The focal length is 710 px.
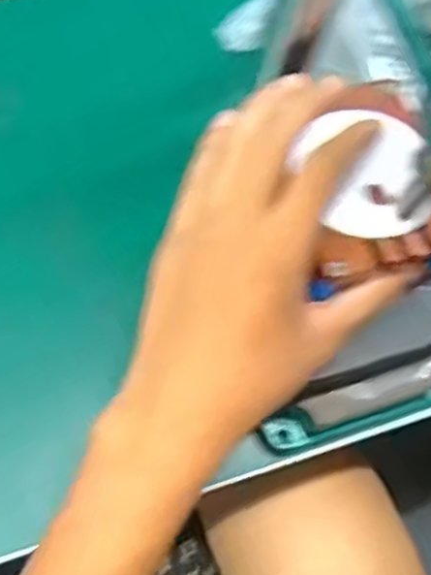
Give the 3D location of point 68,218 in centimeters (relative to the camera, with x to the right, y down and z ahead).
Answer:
(-9.0, -4.1, 42.8)

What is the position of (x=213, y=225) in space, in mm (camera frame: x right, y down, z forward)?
(-2, -26, 305)

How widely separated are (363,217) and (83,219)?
181 millimetres

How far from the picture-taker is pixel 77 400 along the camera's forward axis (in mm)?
408

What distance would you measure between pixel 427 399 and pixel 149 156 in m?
0.21

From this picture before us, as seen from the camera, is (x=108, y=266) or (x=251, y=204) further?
(x=108, y=266)

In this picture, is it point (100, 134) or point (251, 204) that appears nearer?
point (251, 204)

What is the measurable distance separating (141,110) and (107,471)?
0.761 ft

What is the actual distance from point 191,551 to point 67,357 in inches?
7.17

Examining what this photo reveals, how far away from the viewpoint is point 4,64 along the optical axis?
16.66 inches

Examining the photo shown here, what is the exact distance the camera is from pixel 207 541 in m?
0.50

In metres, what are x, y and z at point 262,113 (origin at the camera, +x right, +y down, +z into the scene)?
(0.019, -0.074, 0.317)

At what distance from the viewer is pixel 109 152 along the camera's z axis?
43.4cm

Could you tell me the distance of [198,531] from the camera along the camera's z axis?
1.639ft

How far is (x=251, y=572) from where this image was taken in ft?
1.56

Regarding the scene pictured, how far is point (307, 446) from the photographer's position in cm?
37.1

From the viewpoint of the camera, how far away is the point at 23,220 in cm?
42.0

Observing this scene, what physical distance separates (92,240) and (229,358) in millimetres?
162

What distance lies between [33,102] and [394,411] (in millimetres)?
272

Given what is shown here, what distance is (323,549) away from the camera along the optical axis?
1.523ft
